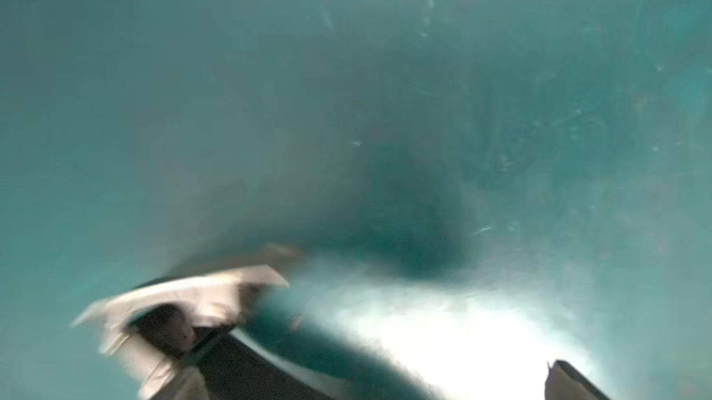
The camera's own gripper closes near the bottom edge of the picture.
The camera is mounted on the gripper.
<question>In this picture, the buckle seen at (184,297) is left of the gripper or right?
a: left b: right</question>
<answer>a: left</answer>
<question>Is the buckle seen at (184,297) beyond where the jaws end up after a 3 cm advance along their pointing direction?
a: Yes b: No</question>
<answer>a: Yes</answer>
